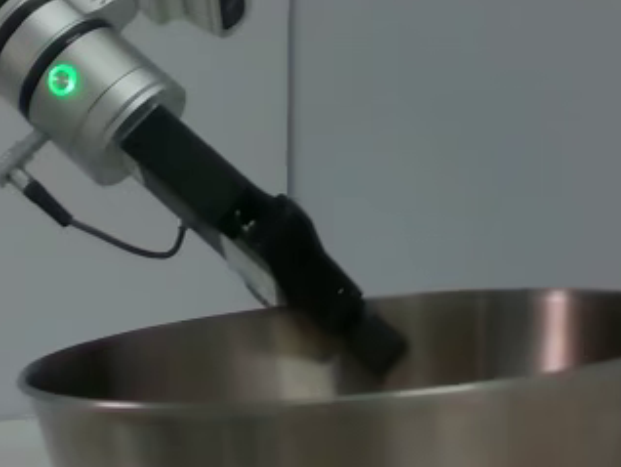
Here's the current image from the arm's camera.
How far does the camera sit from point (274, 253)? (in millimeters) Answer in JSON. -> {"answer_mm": 464}
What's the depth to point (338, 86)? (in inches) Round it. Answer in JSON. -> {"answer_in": 37}
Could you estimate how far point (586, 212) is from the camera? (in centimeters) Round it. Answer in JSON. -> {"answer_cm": 74}
